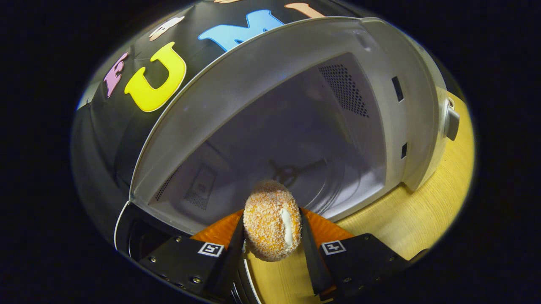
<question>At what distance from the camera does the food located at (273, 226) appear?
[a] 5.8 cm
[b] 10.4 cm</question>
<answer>[b] 10.4 cm</answer>
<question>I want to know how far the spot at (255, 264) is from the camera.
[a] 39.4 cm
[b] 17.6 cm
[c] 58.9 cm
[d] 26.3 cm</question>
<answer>[b] 17.6 cm</answer>
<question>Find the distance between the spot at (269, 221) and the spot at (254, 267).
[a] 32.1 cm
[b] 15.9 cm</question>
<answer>[b] 15.9 cm</answer>
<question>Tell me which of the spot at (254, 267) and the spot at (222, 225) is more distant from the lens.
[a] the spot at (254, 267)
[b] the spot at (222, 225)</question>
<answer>[a] the spot at (254, 267)</answer>
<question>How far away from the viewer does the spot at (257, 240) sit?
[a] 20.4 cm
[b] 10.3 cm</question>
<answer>[b] 10.3 cm</answer>
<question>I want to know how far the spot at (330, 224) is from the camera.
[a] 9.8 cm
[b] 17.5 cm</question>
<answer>[a] 9.8 cm</answer>
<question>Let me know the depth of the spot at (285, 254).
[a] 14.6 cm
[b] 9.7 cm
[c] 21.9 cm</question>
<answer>[b] 9.7 cm</answer>
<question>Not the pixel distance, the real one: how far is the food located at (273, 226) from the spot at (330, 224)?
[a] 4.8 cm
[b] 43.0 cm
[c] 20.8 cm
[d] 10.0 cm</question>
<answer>[a] 4.8 cm</answer>
